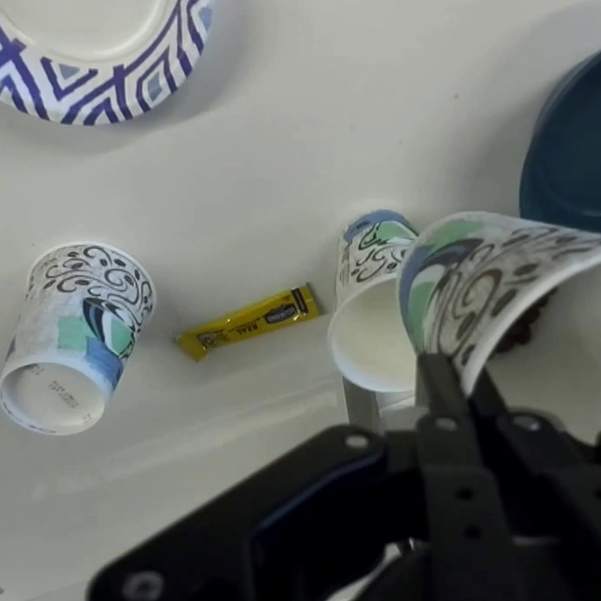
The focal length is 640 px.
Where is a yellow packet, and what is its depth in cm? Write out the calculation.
Position in the image: (285, 310)
Edge pixels: (181, 348), (314, 298)
Size in the image = sqrt((314 - 181)^2 + (348 - 298)^2) = 142 px
True size: about 11.1 cm
Distance from the camera = focal length * true size / size in the image = 640 * 11.1 / 142 = 50.0 cm
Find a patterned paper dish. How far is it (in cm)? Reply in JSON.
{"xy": [80, 76], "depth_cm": 36.2}
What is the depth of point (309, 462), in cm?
11.4
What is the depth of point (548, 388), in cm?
21.6
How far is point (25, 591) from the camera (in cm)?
67.6
